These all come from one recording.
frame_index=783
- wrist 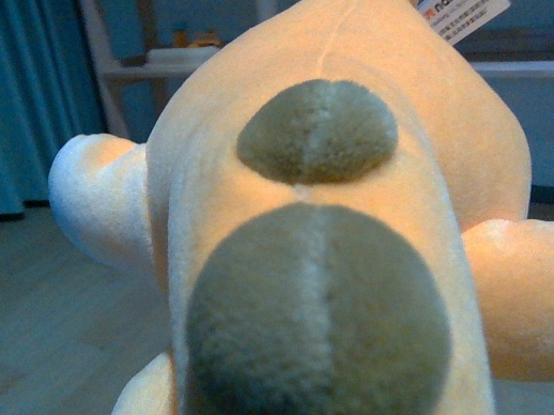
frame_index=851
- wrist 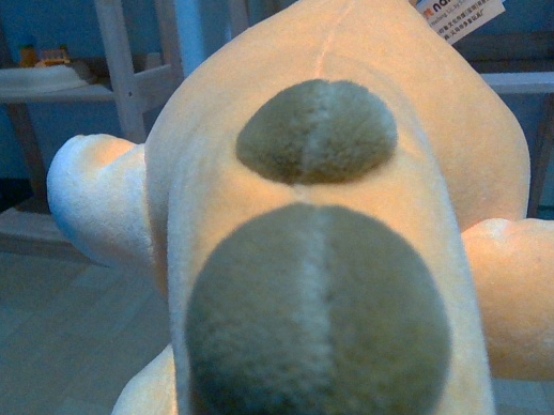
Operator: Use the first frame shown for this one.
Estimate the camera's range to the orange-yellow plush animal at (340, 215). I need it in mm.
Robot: About 65 mm.
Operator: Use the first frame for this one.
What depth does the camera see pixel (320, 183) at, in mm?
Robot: About 67 mm.
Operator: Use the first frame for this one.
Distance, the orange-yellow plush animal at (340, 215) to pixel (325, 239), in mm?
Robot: About 5 mm.
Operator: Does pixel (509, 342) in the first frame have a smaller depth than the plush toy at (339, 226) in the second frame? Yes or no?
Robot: No.
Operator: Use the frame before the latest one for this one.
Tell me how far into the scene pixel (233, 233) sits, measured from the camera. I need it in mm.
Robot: About 68 mm.
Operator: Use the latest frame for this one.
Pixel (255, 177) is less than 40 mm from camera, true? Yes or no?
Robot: No.
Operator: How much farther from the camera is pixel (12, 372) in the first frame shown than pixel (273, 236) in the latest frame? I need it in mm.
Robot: 780 mm.
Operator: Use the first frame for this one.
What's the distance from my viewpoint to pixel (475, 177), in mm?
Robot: About 108 mm.
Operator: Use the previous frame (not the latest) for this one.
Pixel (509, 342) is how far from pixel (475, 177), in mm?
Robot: About 40 mm.
